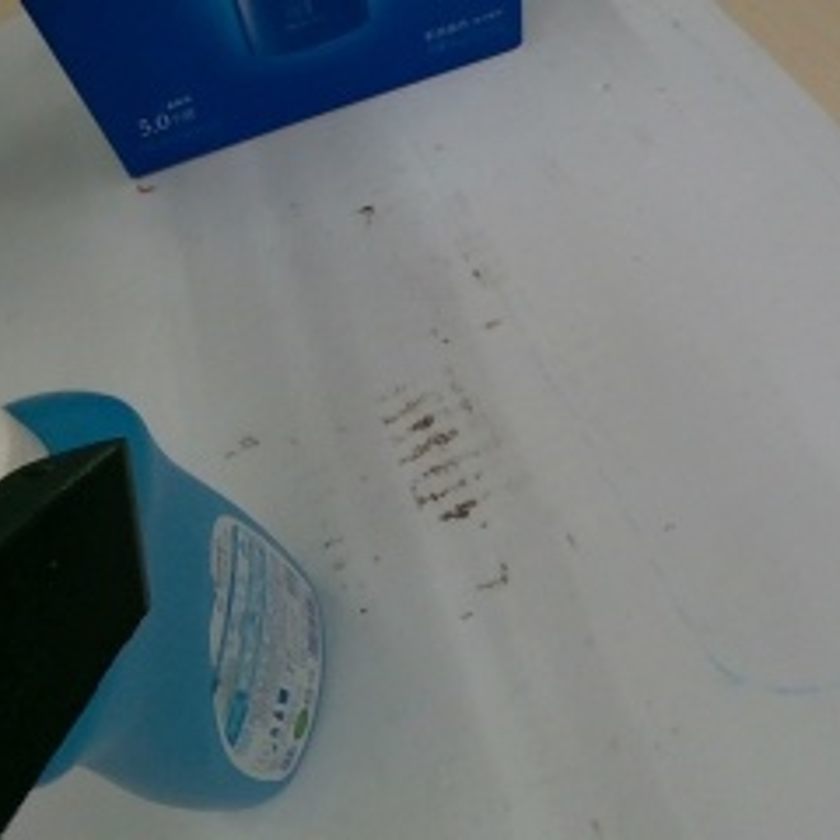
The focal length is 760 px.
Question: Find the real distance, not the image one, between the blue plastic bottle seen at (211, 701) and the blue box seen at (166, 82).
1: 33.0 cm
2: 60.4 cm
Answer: 1: 33.0 cm

